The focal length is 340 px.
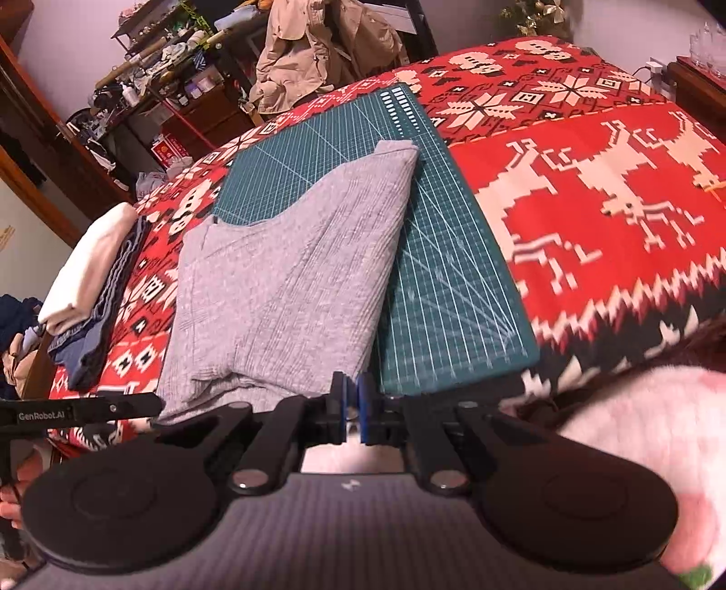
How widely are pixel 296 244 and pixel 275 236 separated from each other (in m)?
0.032

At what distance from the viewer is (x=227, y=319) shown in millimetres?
255

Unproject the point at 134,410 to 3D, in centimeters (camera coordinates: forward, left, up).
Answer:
(21.3, 16.9, -8.6)

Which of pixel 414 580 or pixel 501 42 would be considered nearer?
pixel 414 580

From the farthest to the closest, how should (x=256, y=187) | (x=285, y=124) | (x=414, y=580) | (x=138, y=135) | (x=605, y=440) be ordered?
1. (x=138, y=135)
2. (x=285, y=124)
3. (x=256, y=187)
4. (x=605, y=440)
5. (x=414, y=580)

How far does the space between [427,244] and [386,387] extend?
11.0 centimetres

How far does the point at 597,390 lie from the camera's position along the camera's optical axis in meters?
0.147

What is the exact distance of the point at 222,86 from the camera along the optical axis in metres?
1.651

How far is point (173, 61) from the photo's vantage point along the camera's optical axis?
1.446 m

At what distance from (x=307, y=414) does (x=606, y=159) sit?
310mm

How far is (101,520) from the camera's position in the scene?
0.112 feet

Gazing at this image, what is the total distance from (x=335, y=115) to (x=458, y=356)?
0.412 meters

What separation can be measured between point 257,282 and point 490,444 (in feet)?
0.753

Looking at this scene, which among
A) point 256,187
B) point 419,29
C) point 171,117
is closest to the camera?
point 256,187

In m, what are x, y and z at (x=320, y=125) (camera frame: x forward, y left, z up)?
(0.449, 0.047, 0.256)

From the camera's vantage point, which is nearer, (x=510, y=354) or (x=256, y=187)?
(x=510, y=354)

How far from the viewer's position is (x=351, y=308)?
8.39 inches

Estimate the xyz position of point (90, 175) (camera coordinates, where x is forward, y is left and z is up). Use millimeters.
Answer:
(2032, 2159, 1021)

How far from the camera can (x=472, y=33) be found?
1.227 m

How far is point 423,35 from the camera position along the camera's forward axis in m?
1.312

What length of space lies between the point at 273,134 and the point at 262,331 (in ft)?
1.360

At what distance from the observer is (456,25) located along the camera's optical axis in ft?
3.934

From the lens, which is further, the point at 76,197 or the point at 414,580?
the point at 76,197
